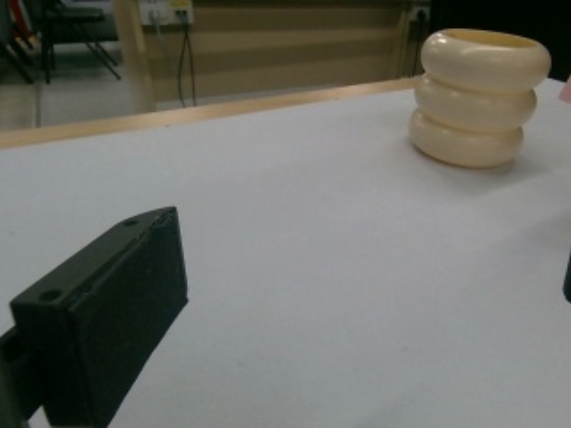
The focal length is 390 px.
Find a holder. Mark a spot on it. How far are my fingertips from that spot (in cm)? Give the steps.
Where the fingertips would meet: at (368, 221), depth ≈ 11.2 cm
Holder: at (477, 98), depth ≈ 30.5 cm
Forward = object depth - fingertip depth = 30.5 - 11.2 = 19.3 cm
Right of the fingertips ≈ 10.3 cm
Down from the fingertips ≈ -9.3 cm
Total distance = √(forward² + right² + down²) = √(19.3² + 10.3² + (-9.3)²) = 23.8 cm
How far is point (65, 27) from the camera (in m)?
2.648
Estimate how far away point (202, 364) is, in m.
0.164
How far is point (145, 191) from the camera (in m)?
0.273
